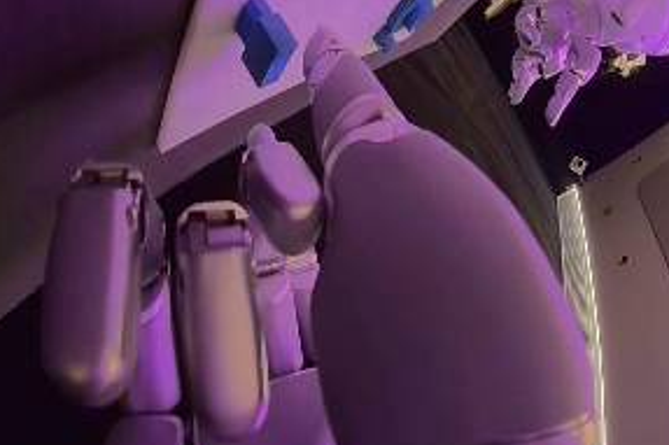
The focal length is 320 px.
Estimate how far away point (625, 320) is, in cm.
138.1
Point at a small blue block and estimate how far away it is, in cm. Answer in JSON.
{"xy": [266, 40], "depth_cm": 11.5}
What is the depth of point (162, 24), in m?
0.098
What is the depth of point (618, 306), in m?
1.488
